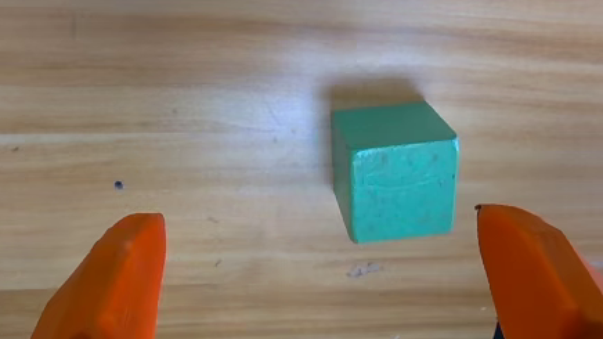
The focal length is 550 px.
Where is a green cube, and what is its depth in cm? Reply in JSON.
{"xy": [393, 170], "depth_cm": 19.6}
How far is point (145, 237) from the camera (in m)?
0.121
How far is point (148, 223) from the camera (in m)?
0.125
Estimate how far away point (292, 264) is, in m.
0.263
